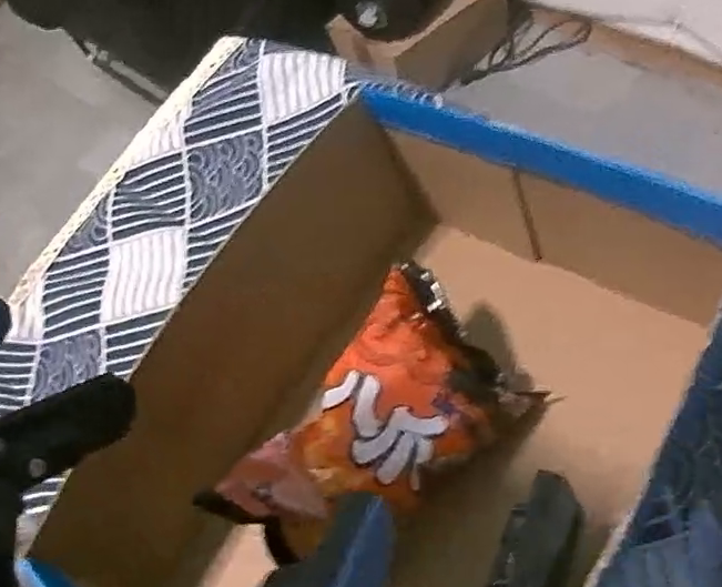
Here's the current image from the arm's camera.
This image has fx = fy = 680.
**Question:** Of the two, the point at [489, 168] and the black bag @ [537, 565], which is closest to the camera?
**Answer:** The black bag @ [537, 565].

**Question:** What depth would a depth sensor at the camera report for the point at [10, 129]?
**Answer:** Roughly 163.0 centimeters.

**Question:** Quick one: depth of the point at [429, 192]?
**Answer:** Roughly 42.0 centimeters.

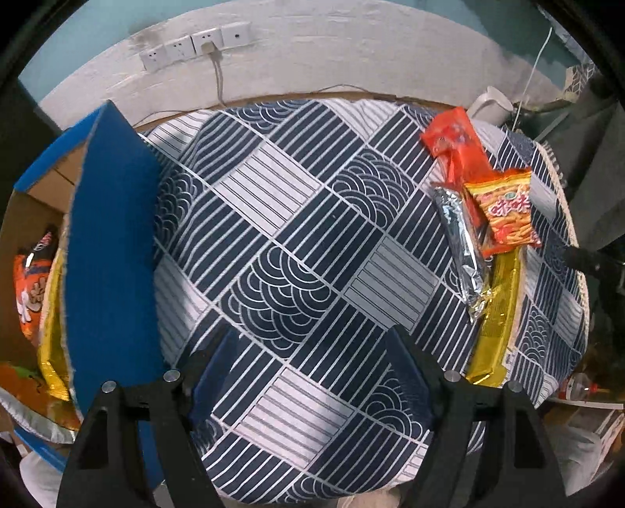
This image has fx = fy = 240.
**Question:** Of the two, the cardboard box @ [113, 250] and the blue-and-white patterned cloth @ [296, 234], which is closest to the camera?
**Answer:** The cardboard box.

**Question:** What depth would a depth sensor at the camera report for the point at [383, 179]?
**Answer:** Roughly 22.9 centimeters.

**Question:** Quick one: depth of the point at [401, 346]?
**Answer:** Roughly 9.3 centimeters.

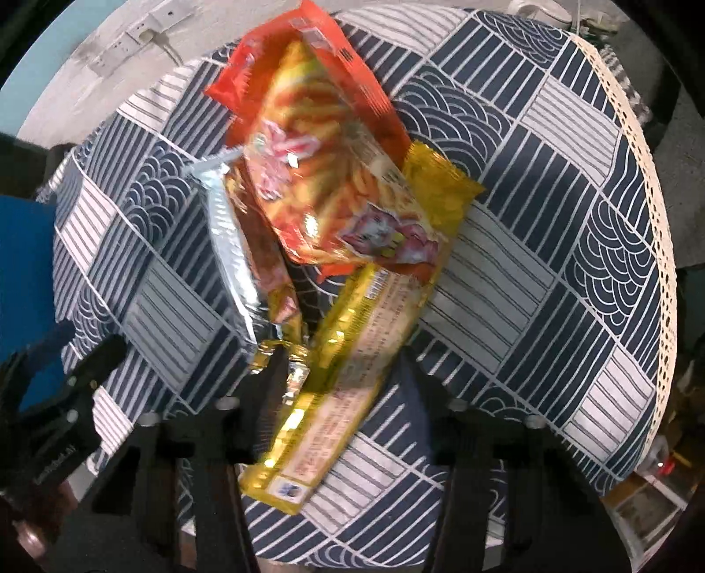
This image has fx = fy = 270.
**Question:** Of the two, the orange packet @ [326, 176] and the point at [229, 182], which is closest to the camera?
**Answer:** The orange packet @ [326, 176].

**Question:** What depth would a depth sensor at the camera report for the gold packet @ [348, 366]?
**Answer:** Roughly 11.2 centimeters.

**Question:** Quick one: depth of the point at [192, 198]?
**Answer:** Roughly 16.3 centimeters.

